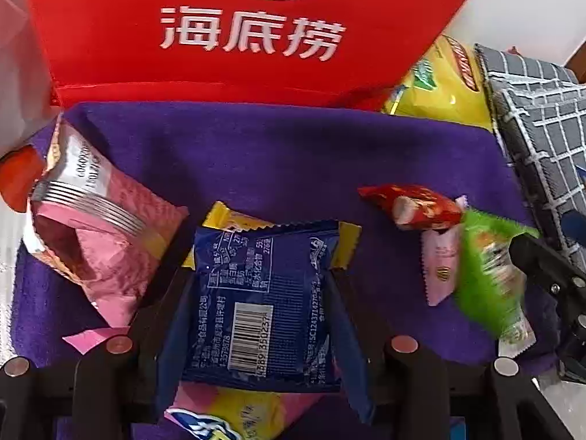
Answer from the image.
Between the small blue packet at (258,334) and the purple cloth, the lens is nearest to the small blue packet.
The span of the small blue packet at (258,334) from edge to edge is 3.9cm.
